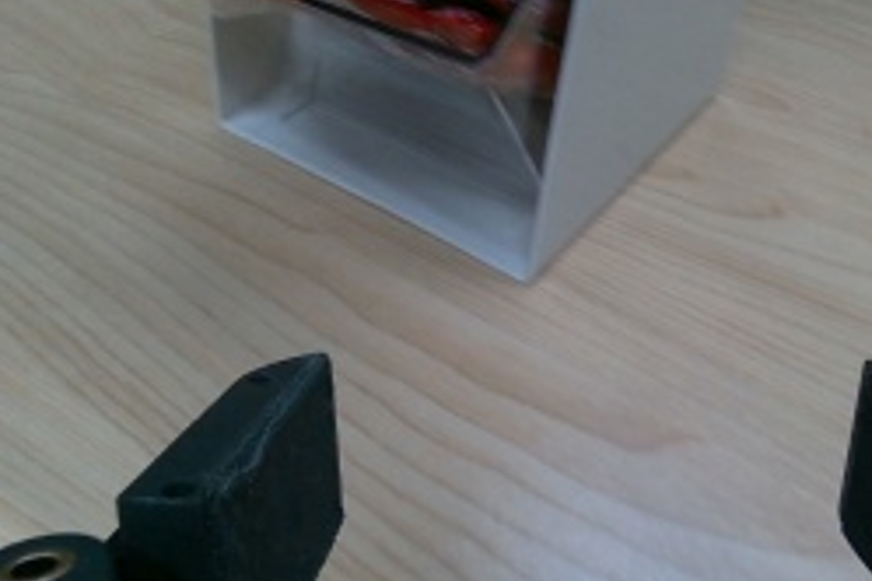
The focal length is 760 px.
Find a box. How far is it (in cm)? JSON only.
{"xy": [495, 162], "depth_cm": 25.9}
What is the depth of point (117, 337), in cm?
21.5
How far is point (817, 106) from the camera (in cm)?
28.6
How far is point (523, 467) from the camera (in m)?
0.190
